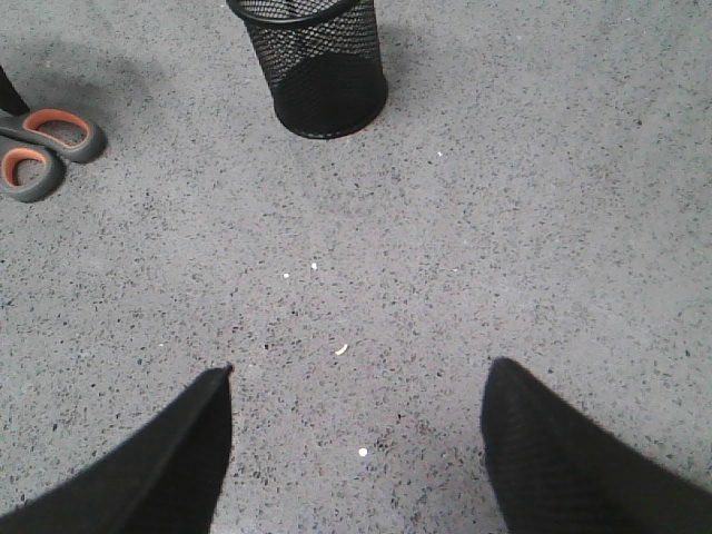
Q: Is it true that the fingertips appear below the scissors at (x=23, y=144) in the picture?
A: Yes.
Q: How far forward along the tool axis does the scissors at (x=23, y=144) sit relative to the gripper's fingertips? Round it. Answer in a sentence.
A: In the gripper's forward direction, the gap from the tips to the scissors at (x=23, y=144) measures 0.31 m.
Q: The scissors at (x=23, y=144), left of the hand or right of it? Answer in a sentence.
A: The side of the gripper that the scissors at (x=23, y=144) is on is the left.
